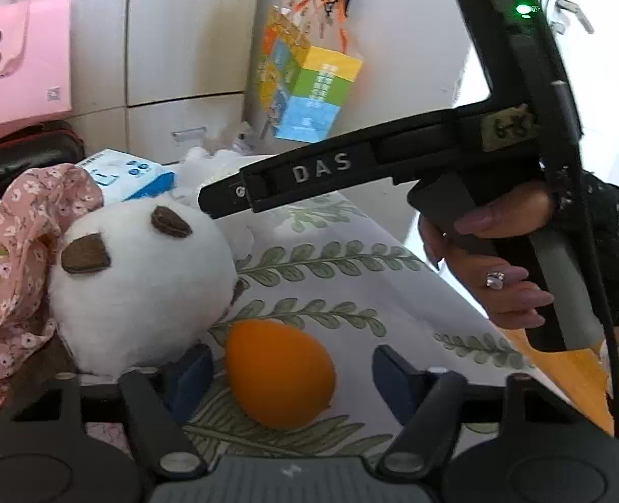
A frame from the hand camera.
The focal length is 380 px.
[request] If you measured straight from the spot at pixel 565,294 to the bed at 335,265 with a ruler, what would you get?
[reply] I'd say 14.1 cm.
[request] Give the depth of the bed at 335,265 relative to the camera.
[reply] Looks like 24.3 cm.
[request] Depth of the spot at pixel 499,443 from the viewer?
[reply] Its depth is about 6.1 cm.
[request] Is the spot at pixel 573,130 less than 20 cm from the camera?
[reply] Yes
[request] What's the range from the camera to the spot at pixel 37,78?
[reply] The spot at pixel 37,78 sits about 52.0 cm away.
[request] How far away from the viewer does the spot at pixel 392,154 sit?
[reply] About 12.7 cm.
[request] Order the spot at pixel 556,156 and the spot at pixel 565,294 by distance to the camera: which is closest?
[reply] The spot at pixel 556,156 is closer.
